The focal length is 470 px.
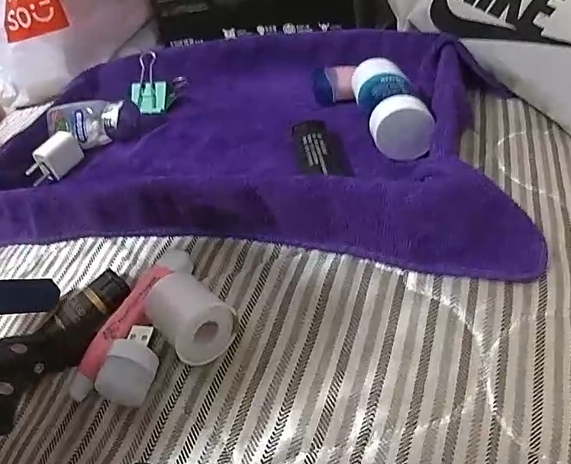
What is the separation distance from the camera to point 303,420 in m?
0.164

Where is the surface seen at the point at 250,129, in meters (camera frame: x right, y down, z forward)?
(-0.023, -0.072, 0.321)

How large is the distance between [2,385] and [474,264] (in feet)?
0.644

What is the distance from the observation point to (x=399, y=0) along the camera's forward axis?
1.203ft

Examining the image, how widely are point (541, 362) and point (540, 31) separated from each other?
0.669ft

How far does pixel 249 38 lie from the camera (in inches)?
14.94

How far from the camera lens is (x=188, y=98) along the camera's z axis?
38.6 cm

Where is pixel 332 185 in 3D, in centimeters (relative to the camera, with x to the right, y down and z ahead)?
(2.0, -2.1, 20.3)

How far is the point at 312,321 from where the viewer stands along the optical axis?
7.78 inches

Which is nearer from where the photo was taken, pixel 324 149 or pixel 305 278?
pixel 305 278

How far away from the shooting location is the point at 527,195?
235mm

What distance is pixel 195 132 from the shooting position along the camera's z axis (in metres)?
0.334

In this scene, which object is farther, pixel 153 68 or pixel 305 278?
pixel 153 68

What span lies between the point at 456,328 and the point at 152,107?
298mm

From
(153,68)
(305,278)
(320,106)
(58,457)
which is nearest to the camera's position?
(58,457)

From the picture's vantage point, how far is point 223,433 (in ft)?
0.542

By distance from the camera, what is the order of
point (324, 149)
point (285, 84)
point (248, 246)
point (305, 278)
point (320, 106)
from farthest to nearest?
point (285, 84), point (320, 106), point (324, 149), point (248, 246), point (305, 278)

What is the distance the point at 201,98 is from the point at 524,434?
1.110 feet

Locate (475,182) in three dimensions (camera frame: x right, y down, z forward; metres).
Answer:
(0.080, -0.025, 0.190)

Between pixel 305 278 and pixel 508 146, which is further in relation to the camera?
pixel 508 146

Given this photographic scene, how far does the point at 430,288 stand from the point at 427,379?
1.76 inches

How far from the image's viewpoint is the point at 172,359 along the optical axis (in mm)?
196

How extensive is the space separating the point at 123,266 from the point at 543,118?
29.2 cm
